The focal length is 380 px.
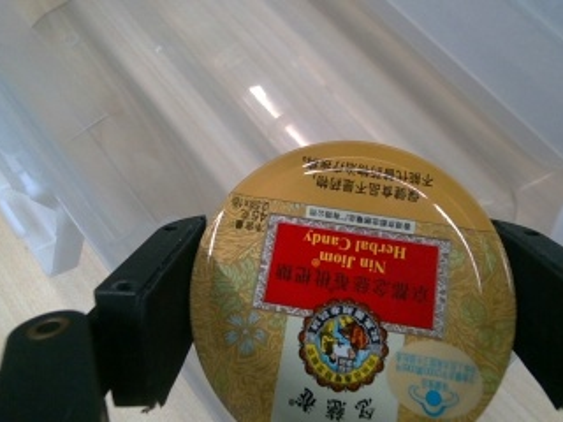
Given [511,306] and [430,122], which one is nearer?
[511,306]

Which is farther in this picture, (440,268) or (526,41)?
(526,41)

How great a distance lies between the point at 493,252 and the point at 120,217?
204 mm

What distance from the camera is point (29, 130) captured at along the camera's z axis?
13.2cm

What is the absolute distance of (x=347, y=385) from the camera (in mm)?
71

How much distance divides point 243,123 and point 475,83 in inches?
6.11

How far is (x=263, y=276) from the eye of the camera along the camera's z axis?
76 millimetres

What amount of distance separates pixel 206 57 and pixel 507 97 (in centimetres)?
20.0

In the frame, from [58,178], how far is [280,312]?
0.303ft

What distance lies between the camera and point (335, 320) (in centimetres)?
7.3

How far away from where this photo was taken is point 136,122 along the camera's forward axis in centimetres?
24.4

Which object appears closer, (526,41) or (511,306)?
(511,306)

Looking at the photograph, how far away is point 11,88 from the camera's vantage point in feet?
0.468

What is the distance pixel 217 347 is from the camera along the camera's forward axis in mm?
76

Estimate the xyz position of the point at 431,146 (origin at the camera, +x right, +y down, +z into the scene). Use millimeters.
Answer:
(94, -40, 233)

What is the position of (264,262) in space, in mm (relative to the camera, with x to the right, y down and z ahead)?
(-3, 10, 76)

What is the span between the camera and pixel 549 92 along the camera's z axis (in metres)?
0.241

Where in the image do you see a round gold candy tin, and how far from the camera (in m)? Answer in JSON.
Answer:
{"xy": [352, 291], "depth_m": 0.073}
